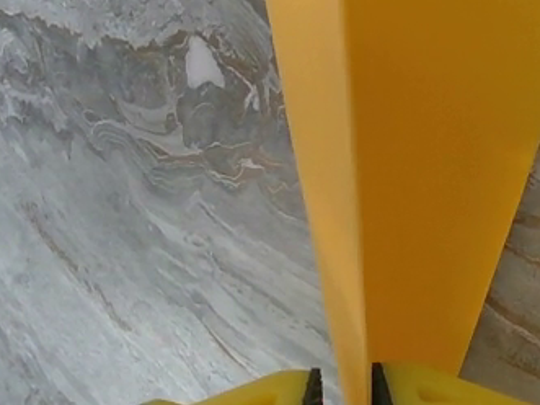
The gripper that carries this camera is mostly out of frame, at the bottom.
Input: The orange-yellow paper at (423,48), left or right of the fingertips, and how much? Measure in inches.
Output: Probably 0.6 in right.
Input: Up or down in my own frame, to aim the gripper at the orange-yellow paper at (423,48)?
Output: Go up.
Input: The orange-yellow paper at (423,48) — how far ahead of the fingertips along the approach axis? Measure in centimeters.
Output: 5.9 cm in the pointing direction.
